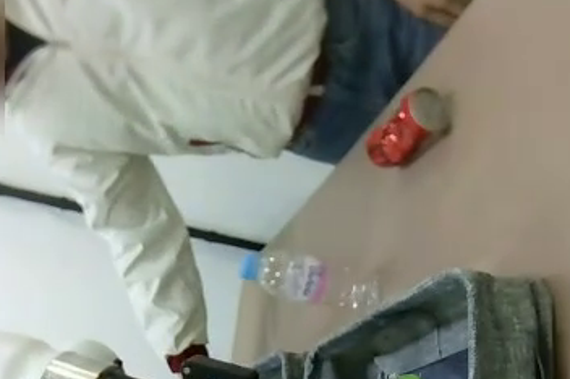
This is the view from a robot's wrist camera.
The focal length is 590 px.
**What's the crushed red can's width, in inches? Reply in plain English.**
Probably around 1.8 in.

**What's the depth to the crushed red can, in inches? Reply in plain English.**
It's roughly 23.0 in from the lens.

